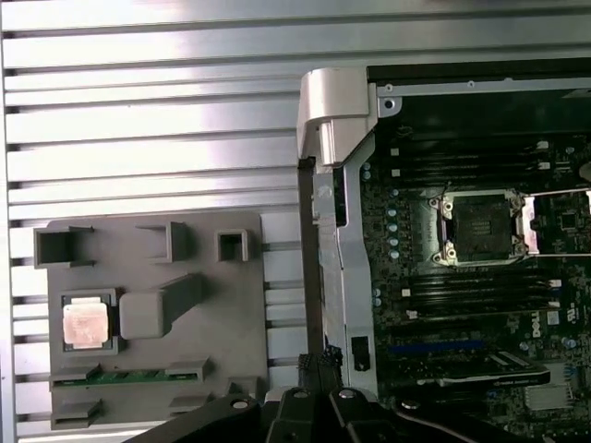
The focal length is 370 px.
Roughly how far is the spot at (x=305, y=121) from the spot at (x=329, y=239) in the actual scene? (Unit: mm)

I'd say 86 millimeters.

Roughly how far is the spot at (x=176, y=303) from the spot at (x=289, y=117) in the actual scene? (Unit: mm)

I'd say 218 millimeters.

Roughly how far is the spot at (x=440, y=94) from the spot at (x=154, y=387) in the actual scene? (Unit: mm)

I'd say 364 millimeters.

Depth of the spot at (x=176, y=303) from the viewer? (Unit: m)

Around 0.284 meters.

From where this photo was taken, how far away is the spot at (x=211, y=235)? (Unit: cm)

Estimated at 37.3 centimeters.

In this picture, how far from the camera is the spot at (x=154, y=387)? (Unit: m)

About 0.367 meters.

